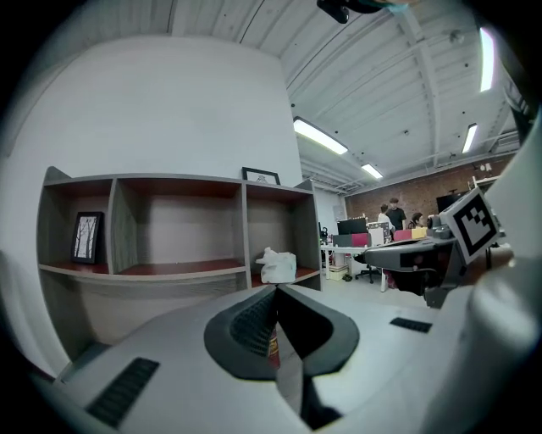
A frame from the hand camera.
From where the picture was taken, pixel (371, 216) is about 12.9ft away.
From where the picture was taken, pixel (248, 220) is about 1.4ft away.
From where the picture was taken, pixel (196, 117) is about 1.2ft away.
